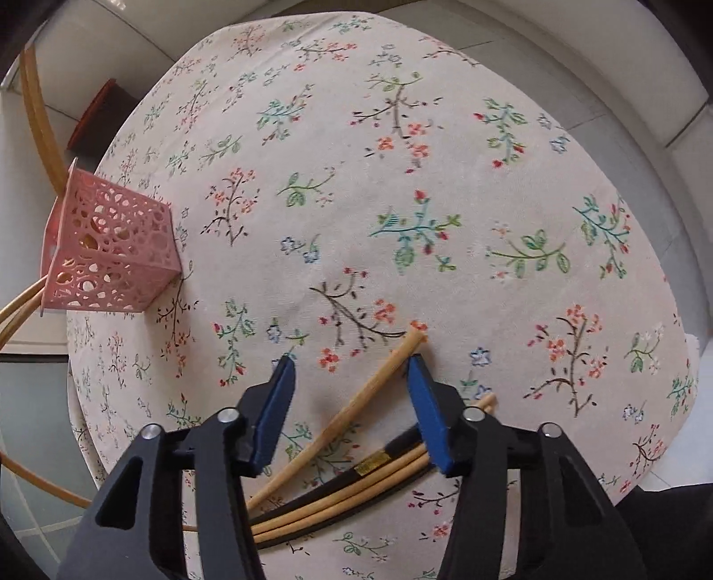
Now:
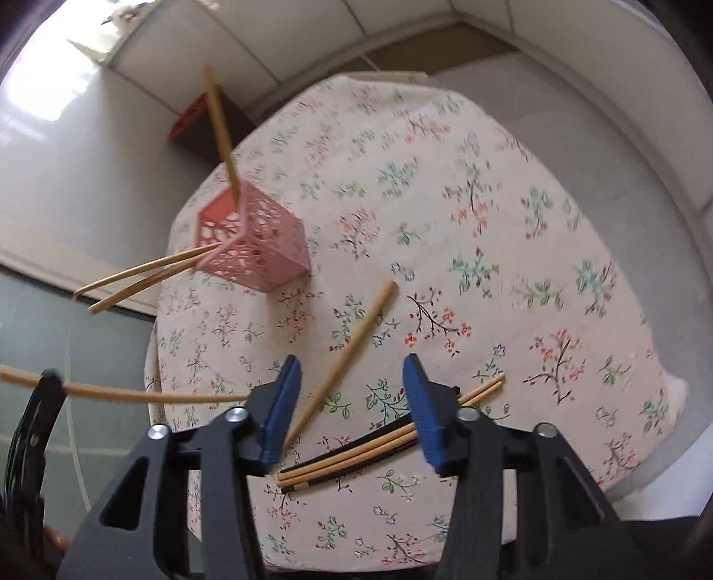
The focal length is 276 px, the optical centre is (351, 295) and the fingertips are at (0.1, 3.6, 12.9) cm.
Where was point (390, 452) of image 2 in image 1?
[343, 514]
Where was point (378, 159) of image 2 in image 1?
[259, 100]
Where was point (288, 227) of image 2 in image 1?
[145, 220]
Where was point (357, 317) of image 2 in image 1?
[245, 332]
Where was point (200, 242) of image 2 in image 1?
[47, 266]
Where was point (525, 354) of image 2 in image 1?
[522, 354]
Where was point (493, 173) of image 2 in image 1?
[425, 84]
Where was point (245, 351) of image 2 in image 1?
[140, 391]
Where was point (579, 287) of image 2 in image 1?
[587, 237]
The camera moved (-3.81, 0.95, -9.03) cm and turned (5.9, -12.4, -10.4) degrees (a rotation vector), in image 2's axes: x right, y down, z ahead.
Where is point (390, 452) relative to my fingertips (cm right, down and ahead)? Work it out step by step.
Same point in image 1: (343, 514)
Lens distortion: too large to triangulate
Estimated depth: about 20.0 cm
Right of the camera: about 3.2 cm
Down from the camera: about 13.0 cm
From the fingertips = (right, down, depth) - fingertips = (3.2, 13.0, 20.0) - (0.1, 3.6, 12.9) = (3.1, 9.4, 7.1) cm
Between the fingers? no
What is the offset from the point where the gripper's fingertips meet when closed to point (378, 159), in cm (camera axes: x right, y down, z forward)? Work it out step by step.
Same point in image 1: (259, 100)
Lens distortion: too large to triangulate
Estimated depth: about 28.7 cm
Right of the camera: about 3.1 cm
Down from the camera: about -15.5 cm
From the fingertips = (right, down, depth) - fingertips = (3.1, -15.5, 28.7) - (0.1, 3.6, 12.9) = (3.0, -19.1, 15.8) cm
Between the fingers? no
